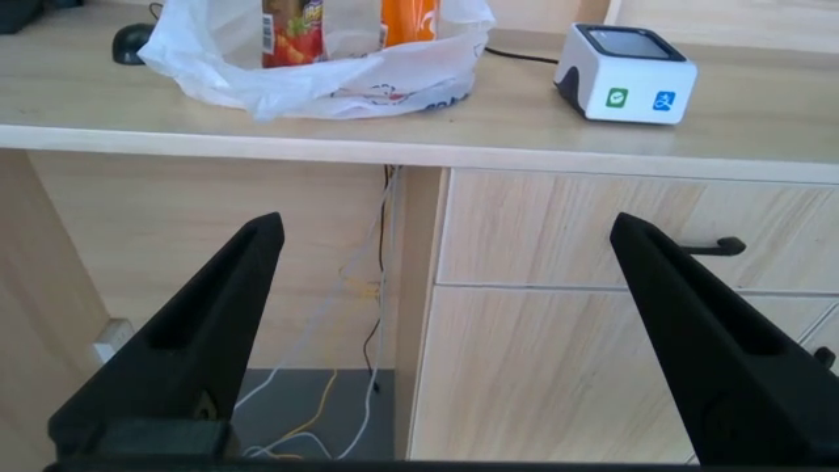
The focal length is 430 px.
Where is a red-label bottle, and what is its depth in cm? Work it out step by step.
Location: (291, 30)
Edges: (264, 34), (323, 34)
Span in pixels = 323 - 264 = 59 px
Real span ≈ 5.2 cm
Depth = focal length · real span / span in pixels = 430 · 5.2 / 59 = 37.9 cm
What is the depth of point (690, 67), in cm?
38.4
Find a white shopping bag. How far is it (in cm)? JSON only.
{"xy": [328, 72], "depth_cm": 30.6}
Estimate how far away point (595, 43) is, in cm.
39.9
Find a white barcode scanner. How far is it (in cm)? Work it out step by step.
Location: (624, 75)
Edges: (557, 66), (695, 84)
Span in pixels = √((695 - 557)² + (84 - 66)²) = 139 px
Real span ≈ 13.1 cm
Depth = focal length · real span / span in pixels = 430 · 13.1 / 139 = 40.5 cm
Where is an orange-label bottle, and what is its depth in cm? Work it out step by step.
Location: (409, 20)
Edges: (380, 24), (437, 24)
Span in pixels = 437 - 380 = 57 px
Real span ≈ 5.8 cm
Depth = focal length · real span / span in pixels = 430 · 5.8 / 57 = 43.8 cm
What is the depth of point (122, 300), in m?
1.094
